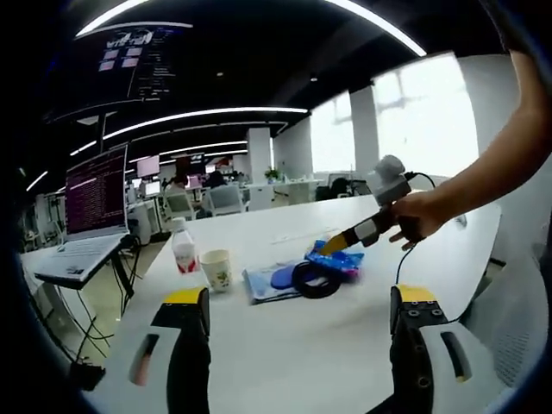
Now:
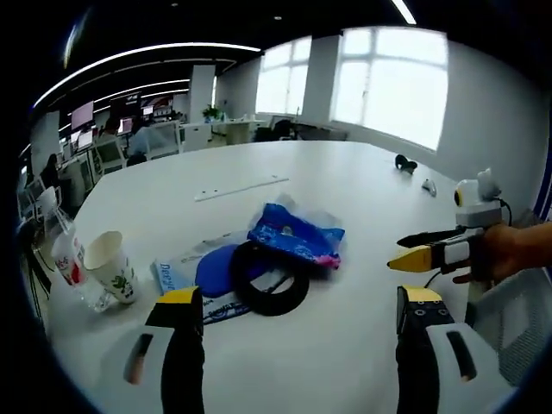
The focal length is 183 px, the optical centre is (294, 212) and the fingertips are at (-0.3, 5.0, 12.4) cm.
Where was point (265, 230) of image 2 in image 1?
[315, 255]
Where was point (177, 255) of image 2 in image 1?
[259, 269]
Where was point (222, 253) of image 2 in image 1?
[288, 268]
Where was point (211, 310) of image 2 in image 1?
[279, 294]
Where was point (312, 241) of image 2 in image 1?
[343, 260]
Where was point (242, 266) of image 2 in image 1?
[300, 274]
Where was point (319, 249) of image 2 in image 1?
[347, 265]
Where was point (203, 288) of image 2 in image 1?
[276, 285]
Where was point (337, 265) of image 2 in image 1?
[357, 273]
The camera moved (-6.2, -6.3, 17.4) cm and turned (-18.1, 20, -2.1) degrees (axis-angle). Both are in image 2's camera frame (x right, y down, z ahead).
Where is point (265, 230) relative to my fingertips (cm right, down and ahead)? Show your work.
Match in image 1: (315, 255)
Lens distortion: small
Corrected for the turn = (315, 255) rotated by (18.1, -20, 2.1) degrees = (249, 196)
Shift in y = 196 - 230 = -34 px
Pixels from centre = 196 - 212 = -16 px
Depth = (focal length * move down - pixels from centre * move ahead) / shift = (183 * (-6.3) - (-16) * 17.4) / (-34) = (-1152.9 - (-278.4)) / (-34) = -874.5 / (-34) = 25.7 cm
Right of the camera = (x - centre x) * depth / focal length = (265 - 294) * 25.7 / 183 = -4.1 cm
Down from the camera = (y - centre y) * depth / focal length = (230 - 212) * 25.7 / 183 = 2.5 cm
Offset = (right, down, depth) - fingertips = (-4.1, 2.5, 25.7) - (-0.3, 5.0, 12.4) = (-3.8, -2.5, 13.3) cm
Is that point where the fingertips would close? no
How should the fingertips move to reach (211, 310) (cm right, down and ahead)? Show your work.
Match in image 1: (279, 294)
Lens distortion: too large to triangulate
Estimated depth ≈ 17.5 cm
Right of the camera ≈ -9.6 cm
Down from the camera ≈ 11.4 cm
Offset = (right, down, depth) - fingertips = (-9.6, 11.4, 17.5) - (-0.3, 5.0, 12.4) = (-9.3, 6.4, 5.1) cm
Is that point where the fingertips would close? no
